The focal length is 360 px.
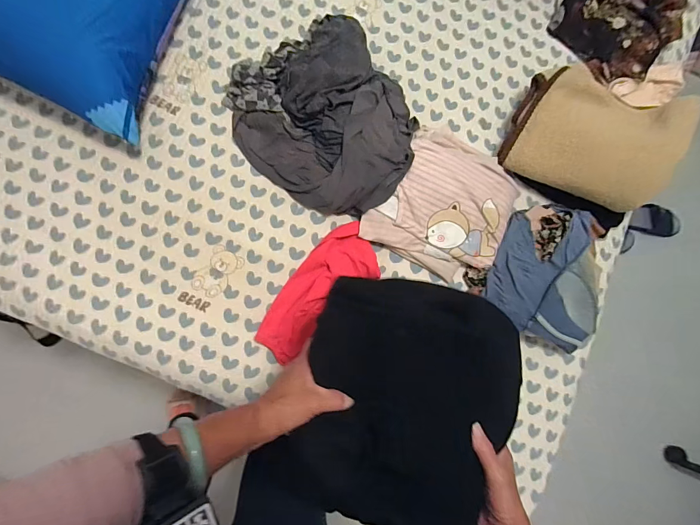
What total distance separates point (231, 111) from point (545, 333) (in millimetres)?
789

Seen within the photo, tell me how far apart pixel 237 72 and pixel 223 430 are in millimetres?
689

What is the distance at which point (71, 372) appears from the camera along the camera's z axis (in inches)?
59.13

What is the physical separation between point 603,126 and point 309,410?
78.5 centimetres

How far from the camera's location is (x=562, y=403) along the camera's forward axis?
76.5 cm

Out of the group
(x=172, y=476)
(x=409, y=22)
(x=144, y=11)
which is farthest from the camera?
(x=409, y=22)

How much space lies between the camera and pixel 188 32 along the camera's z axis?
2.595 feet

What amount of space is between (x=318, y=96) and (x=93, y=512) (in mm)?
694

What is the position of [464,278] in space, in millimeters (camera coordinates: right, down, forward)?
(246, 35, 766)

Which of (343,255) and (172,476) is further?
(343,255)

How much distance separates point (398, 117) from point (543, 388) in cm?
65.6

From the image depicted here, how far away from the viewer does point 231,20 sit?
80.9 cm

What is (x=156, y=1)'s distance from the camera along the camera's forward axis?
0.675 m

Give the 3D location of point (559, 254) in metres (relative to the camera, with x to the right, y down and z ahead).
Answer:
(0.421, -0.015, 0.718)

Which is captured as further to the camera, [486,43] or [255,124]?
[486,43]

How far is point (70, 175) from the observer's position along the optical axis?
0.709 metres

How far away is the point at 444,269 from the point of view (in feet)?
2.473

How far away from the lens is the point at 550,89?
2.479 feet

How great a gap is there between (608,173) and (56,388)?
6.677ft

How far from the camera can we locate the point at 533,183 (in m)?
0.810

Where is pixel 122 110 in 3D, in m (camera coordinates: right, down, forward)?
(-0.414, -0.276, 0.654)

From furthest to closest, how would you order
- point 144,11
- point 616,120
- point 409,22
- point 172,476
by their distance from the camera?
point 409,22 > point 616,120 > point 144,11 > point 172,476
